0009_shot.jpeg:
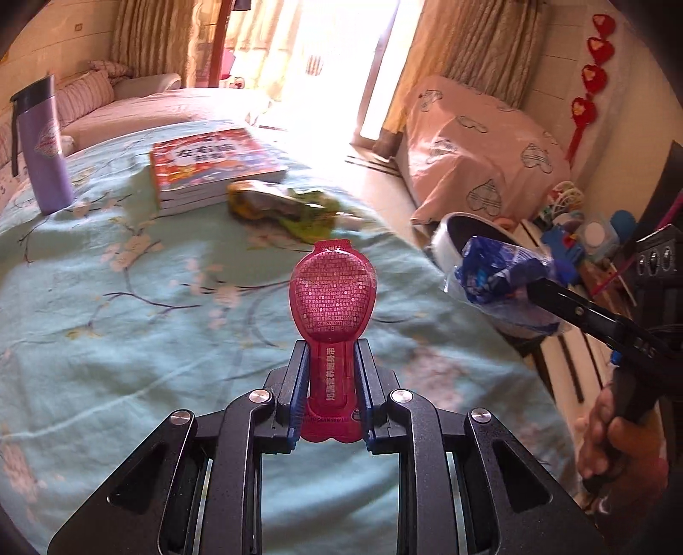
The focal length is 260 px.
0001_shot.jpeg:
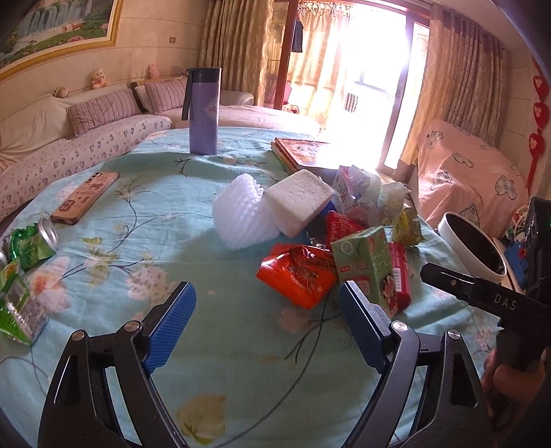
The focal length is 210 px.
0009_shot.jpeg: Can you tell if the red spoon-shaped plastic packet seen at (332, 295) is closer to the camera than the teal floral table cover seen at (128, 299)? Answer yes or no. yes
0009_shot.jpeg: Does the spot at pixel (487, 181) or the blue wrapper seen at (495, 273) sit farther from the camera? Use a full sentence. Of the spot at pixel (487, 181) and the blue wrapper seen at (495, 273), the camera is farther from the spot at pixel (487, 181).
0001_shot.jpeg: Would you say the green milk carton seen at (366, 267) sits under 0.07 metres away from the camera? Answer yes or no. no
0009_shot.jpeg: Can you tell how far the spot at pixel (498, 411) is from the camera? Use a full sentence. From the lens, the spot at pixel (498, 411) is about 0.166 metres away.
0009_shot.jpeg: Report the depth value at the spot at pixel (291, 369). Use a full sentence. The camera is separated from the spot at pixel (291, 369) by 0.096 metres.
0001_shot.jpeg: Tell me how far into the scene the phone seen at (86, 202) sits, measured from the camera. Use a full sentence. Relative to the camera, the phone seen at (86, 202) sits at a depth of 0.258 metres.
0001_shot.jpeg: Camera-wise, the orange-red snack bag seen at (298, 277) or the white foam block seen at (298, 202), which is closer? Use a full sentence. Between the orange-red snack bag seen at (298, 277) and the white foam block seen at (298, 202), the one more in the foreground is the orange-red snack bag.
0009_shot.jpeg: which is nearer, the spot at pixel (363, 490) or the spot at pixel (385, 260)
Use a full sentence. Depth-wise, of the spot at pixel (363, 490) and the spot at pixel (385, 260), the nearer is the spot at pixel (363, 490).
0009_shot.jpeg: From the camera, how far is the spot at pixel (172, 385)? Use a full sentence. The distance between the lens and the spot at pixel (172, 385) is 0.140 metres.
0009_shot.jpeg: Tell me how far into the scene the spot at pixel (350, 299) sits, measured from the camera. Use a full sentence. The distance between the lens and the spot at pixel (350, 299) is 0.125 metres.
